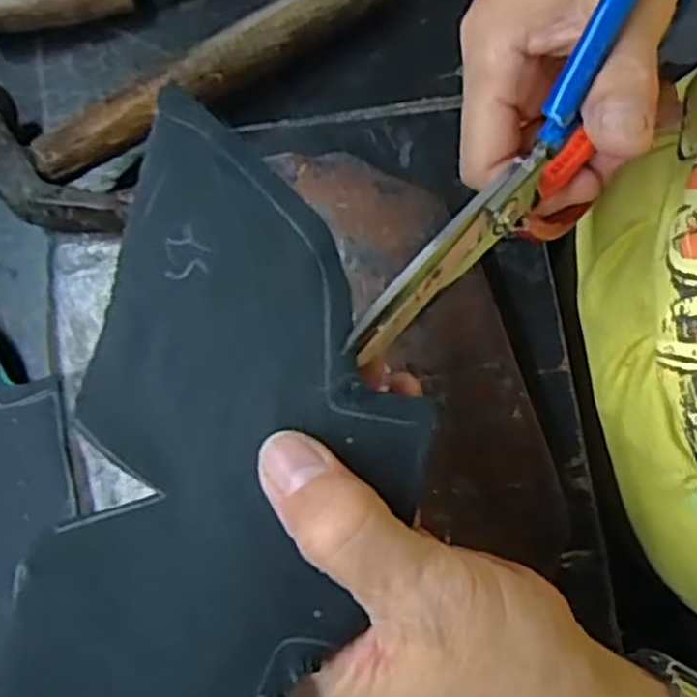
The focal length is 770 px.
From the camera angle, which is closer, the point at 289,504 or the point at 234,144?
the point at 289,504

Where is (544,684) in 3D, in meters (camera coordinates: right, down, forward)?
(0.047, 0.082, 0.174)

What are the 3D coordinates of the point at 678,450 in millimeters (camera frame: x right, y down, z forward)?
(133, 41, 292)

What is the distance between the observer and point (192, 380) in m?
0.200

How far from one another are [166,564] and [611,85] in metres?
0.175

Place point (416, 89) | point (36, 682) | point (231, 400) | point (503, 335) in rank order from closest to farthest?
point (36, 682) < point (231, 400) < point (503, 335) < point (416, 89)

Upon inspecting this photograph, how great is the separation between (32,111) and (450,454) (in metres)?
0.249

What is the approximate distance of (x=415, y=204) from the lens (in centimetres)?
31.8

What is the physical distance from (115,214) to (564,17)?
0.180 m

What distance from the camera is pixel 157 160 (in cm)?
21.2

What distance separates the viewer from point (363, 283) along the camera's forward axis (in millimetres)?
311

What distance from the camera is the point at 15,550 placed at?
30.9 centimetres

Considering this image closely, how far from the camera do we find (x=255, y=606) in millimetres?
182

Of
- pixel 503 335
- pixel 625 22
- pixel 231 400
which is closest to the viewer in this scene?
pixel 231 400

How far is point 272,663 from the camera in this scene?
0.177 m

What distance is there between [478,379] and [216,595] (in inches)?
5.72

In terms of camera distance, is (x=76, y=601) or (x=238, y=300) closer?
(x=76, y=601)

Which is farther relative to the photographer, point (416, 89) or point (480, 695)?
point (416, 89)

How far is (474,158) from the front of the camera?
27.0 centimetres

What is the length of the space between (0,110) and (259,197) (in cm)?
20.2

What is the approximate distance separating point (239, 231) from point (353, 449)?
64mm

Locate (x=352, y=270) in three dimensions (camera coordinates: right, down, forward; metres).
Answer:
(0.003, -0.030, 0.312)

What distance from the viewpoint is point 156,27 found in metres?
0.384
